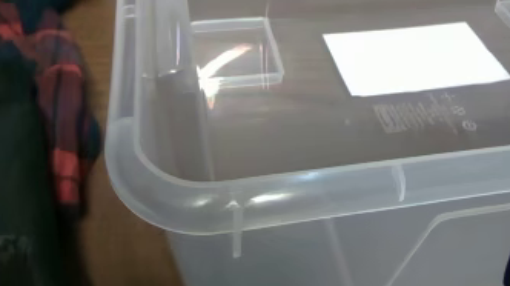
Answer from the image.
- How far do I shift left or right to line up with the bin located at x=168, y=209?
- I'd say 2.3 centimeters to the left.
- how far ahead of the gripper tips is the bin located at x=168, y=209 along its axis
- 3.3 centimeters along the approach axis.
